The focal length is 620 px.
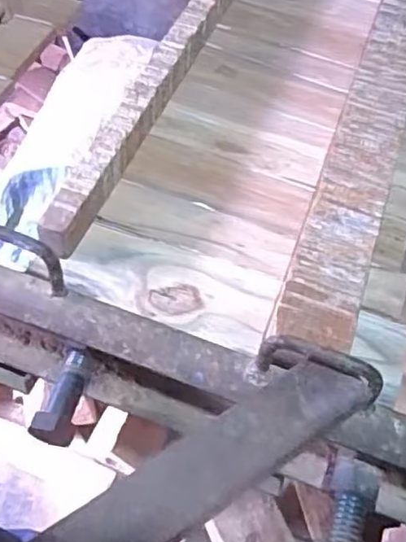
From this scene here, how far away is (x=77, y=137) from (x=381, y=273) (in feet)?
3.615

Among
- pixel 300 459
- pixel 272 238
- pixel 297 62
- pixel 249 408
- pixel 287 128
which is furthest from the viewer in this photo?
pixel 297 62

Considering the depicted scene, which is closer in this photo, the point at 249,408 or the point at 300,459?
the point at 249,408

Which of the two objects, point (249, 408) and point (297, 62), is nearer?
point (249, 408)

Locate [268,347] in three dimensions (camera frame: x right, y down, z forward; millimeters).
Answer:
(59, 69, 569)

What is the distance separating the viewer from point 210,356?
0.612m

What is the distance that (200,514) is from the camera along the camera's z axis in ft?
1.609

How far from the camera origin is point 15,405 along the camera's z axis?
1.347 m

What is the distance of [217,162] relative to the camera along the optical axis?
2.732 ft

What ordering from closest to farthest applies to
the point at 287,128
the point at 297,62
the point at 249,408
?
1. the point at 249,408
2. the point at 287,128
3. the point at 297,62

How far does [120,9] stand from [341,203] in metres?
1.306

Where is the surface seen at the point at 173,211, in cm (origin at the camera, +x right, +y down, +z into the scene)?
(-3.7, -7.6, 78.6)

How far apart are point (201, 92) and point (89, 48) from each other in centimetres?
87.0

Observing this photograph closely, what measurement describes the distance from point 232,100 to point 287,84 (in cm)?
9.7

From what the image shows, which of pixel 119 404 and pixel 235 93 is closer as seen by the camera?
pixel 119 404

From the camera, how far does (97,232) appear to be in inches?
29.84

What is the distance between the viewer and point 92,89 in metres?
1.611

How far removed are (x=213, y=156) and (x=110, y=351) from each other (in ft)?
1.122

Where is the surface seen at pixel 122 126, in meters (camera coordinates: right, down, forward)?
(-0.103, -0.185, 0.787)

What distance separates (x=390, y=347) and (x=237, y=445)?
0.832 ft

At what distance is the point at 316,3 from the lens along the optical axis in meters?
1.090

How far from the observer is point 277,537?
1112 mm

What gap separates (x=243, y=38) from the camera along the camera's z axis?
1006 millimetres
